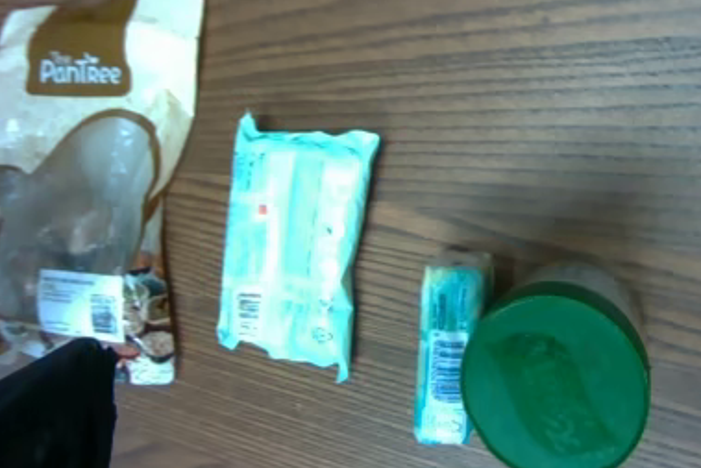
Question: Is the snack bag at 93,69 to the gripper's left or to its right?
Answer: left

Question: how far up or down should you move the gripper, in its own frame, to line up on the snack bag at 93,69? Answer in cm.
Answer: down by 3.1 cm

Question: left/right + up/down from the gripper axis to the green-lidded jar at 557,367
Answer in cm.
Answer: right by 4.3 cm and down by 8.1 cm

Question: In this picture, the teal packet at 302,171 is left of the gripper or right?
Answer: left

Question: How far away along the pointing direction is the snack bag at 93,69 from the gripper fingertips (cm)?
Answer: ~26.9 cm

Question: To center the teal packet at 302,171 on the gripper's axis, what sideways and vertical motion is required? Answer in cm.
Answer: left by 6.6 cm and down by 6.3 cm

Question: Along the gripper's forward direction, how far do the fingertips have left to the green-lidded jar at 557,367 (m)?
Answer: ~0.085 m

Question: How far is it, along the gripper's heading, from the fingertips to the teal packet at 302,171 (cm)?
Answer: ~19.8 cm

